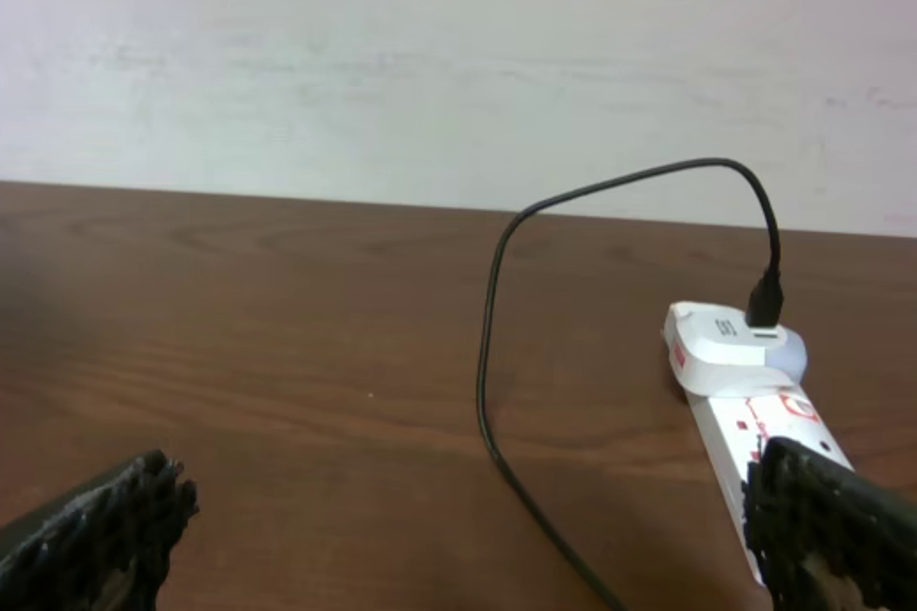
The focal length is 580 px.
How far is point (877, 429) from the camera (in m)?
0.344
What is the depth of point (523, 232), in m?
0.571
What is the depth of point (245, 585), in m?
0.258
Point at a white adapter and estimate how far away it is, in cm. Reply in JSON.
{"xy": [739, 363], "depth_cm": 32.7}
